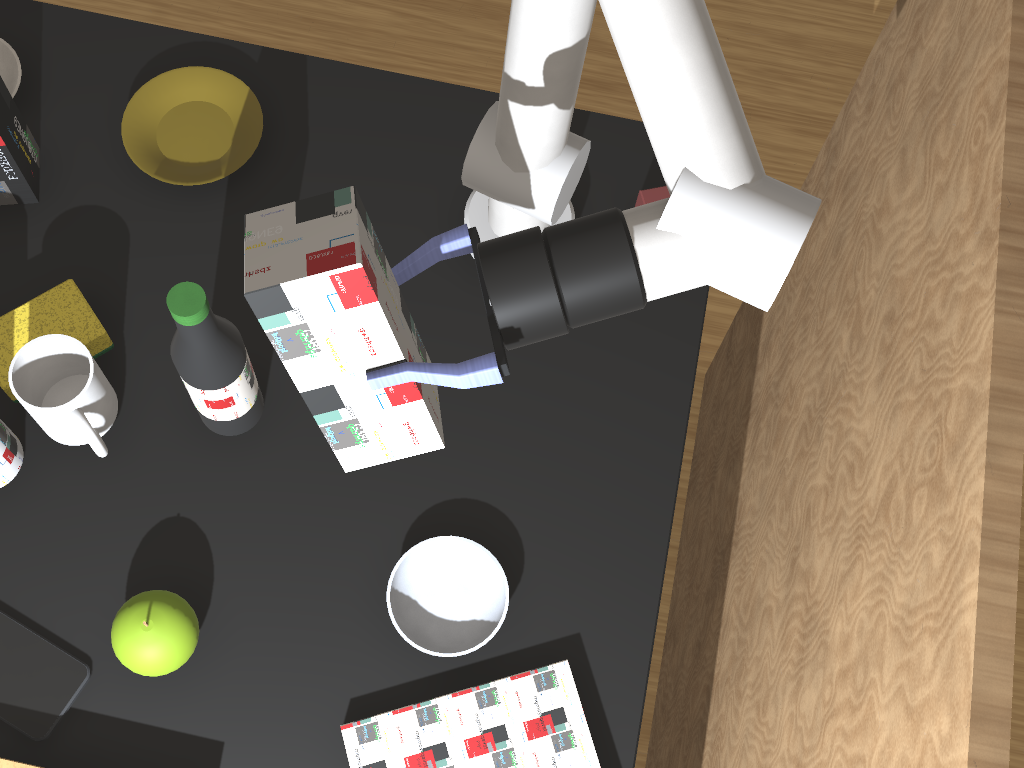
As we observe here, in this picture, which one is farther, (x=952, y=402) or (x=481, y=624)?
(x=481, y=624)

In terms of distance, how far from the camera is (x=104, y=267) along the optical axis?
1238 millimetres

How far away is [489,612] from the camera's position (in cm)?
112.3

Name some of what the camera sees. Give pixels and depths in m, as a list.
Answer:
- bottle (213,363): 1.041 m
- box (340,326): 0.818 m

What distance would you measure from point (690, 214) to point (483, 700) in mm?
479

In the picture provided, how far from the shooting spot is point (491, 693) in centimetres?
108.5

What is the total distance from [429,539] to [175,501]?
23.7 cm

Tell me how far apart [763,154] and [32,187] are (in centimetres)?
122.0

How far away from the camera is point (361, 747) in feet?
3.486

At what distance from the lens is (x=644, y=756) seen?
1.704 m

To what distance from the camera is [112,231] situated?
1.253 m

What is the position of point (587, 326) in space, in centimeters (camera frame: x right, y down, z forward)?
(7.4, -5.6, 124.2)

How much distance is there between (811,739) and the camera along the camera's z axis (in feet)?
2.949

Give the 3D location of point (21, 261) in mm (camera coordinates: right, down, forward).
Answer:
(-478, -119, 1236)

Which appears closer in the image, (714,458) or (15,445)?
(15,445)

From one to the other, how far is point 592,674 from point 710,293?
96.9 centimetres

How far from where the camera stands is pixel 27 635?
109.5cm

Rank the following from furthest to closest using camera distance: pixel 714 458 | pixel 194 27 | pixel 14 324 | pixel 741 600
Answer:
pixel 194 27
pixel 714 458
pixel 741 600
pixel 14 324
